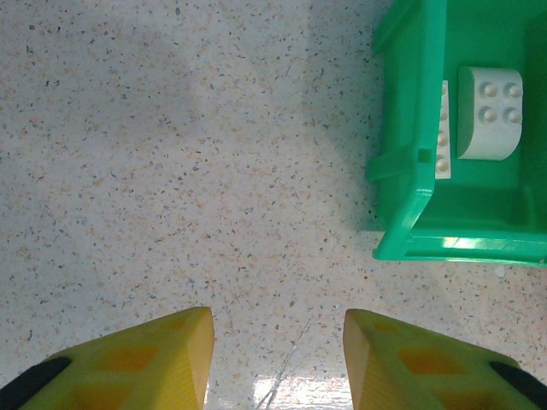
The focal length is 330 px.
### If a spotlight crossed the photo starting at the left edge, would it light the green container located at column 485, row 213 after or before lighting the centre?
after

### To approach the white lego located at column 491, row 91 from its side facing away from the gripper, should you come in from the right or left, in the camera's view?
right

### Reading the camera's view from left to right, is the gripper reached before the white lego located at column 491, row 91?
yes

### Suppose the image were accidentally flipped top-to-bottom. On which side of centre would the green container located at column 485, row 213 then be, left or right?
right

